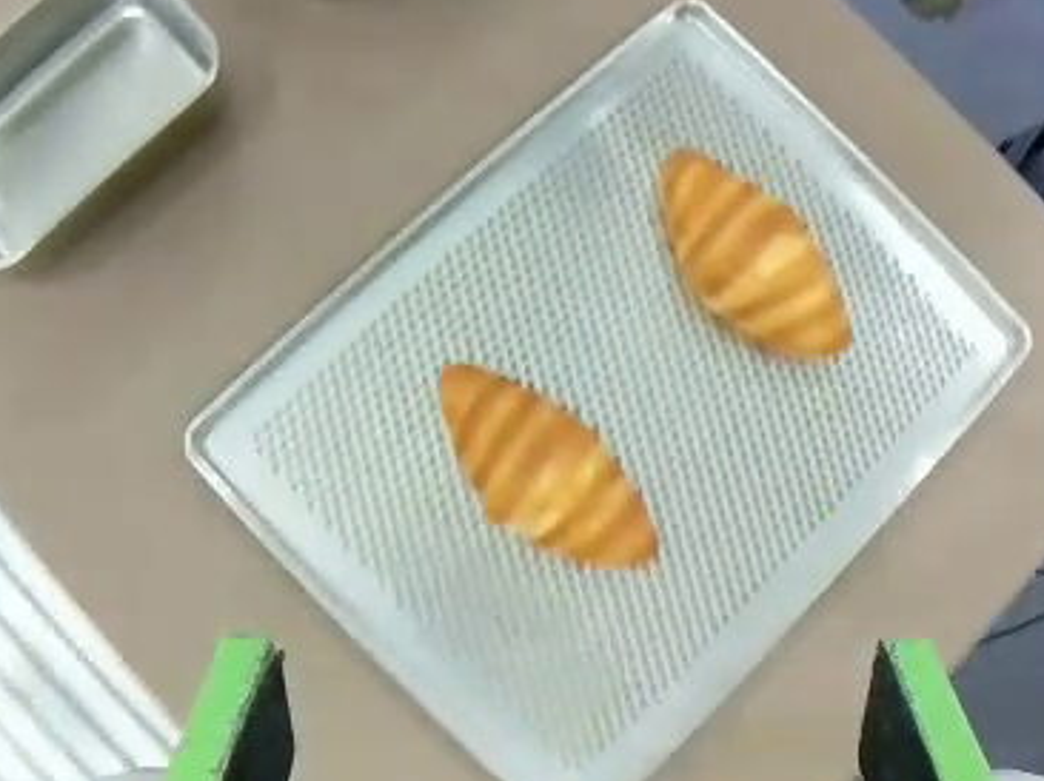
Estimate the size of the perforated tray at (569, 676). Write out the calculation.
Real size: about 40.7 cm
Edge pixels: (368, 649), (868, 166)
Size in the image = sqrt((868 - 368)^2 + (649 - 166)^2) = 695 px
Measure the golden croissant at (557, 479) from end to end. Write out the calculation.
Real size: about 12.3 cm
Edge pixels: (445, 420), (654, 530)
Size in the image = sqrt((654 - 445)^2 + (530 - 420)^2) = 236 px
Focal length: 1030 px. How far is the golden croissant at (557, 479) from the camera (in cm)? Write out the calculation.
Depth = focal length * real size / size in the image = 1030 * 12.3 / 236 = 53.7 cm
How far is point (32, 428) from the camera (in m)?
0.533
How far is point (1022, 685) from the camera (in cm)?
145.6
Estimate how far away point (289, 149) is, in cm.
57.8
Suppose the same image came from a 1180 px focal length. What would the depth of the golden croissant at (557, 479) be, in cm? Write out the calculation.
Depth = focal length * real size / size in the image = 1180 * 12.3 / 236 = 61.5 cm
